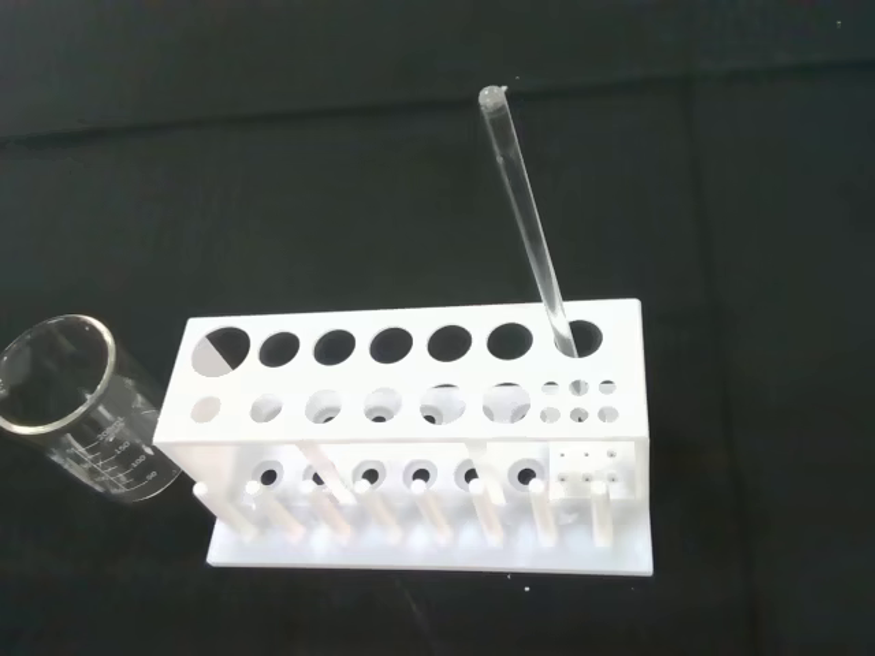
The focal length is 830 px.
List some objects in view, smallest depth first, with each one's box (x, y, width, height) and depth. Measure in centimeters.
1. glass stirring rod: [479, 86, 98, 272], 24.1 cm
2. white test tube rack: [156, 299, 496, 276], 36.3 cm
3. glass beaker: [0, 316, 180, 187], 45.5 cm

